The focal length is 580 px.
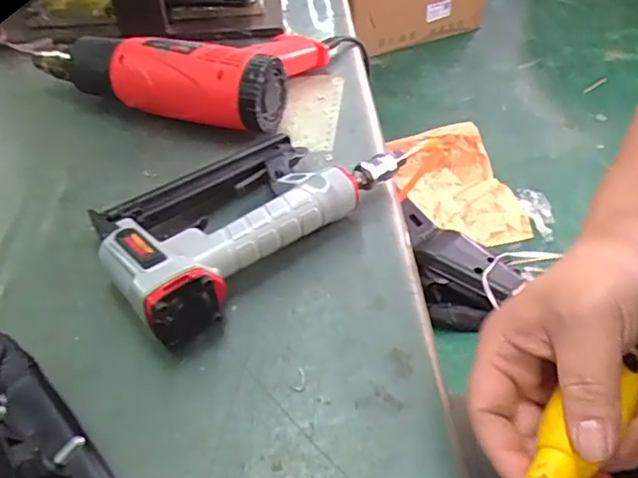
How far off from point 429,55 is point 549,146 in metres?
0.697

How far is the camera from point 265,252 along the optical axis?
0.405 metres

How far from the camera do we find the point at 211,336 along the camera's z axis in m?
0.376

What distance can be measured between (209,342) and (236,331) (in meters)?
0.019

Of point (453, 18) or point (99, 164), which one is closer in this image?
point (99, 164)

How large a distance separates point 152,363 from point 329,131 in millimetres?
288

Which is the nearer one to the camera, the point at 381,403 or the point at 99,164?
the point at 381,403

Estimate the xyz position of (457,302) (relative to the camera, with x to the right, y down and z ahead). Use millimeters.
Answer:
(317, 146, 1320)

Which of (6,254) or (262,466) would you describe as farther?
(6,254)

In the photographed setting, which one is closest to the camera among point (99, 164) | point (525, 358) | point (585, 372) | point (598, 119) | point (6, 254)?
point (585, 372)

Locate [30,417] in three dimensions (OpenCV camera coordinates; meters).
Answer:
(-0.155, 0.096, 0.309)

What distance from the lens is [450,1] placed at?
7.478 feet

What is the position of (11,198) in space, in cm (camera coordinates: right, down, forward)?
(-25.2, -3.4, 47.2)

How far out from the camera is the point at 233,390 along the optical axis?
0.345 metres

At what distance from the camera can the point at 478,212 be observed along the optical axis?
1.555m

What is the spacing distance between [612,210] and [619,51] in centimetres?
221.6

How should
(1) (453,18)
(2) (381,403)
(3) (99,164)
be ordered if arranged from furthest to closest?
(1) (453,18), (3) (99,164), (2) (381,403)

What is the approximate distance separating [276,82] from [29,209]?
0.234 m

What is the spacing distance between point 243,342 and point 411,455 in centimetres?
12.6

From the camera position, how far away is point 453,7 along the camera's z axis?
90.97 inches

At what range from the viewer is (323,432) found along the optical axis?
325 mm

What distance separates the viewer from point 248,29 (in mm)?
696

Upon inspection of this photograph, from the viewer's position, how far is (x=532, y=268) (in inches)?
55.53
